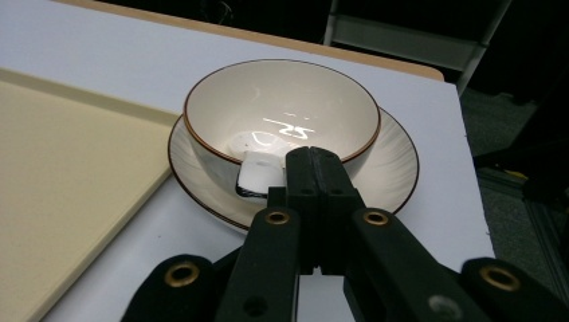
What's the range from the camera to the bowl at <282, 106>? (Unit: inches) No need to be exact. I'd say 9 inches.
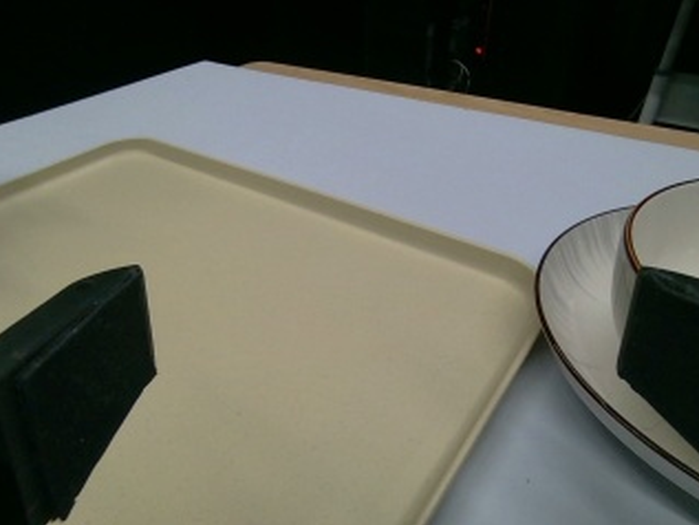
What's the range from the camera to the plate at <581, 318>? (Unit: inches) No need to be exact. I'd say 9 inches.
